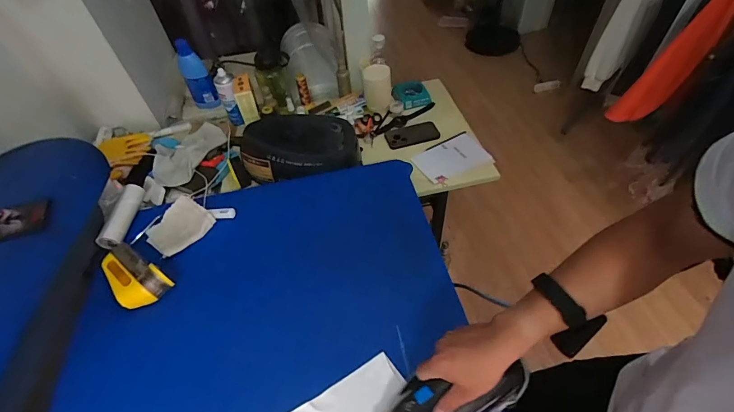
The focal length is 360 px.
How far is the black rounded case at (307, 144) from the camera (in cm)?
102.6
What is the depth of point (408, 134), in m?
1.147
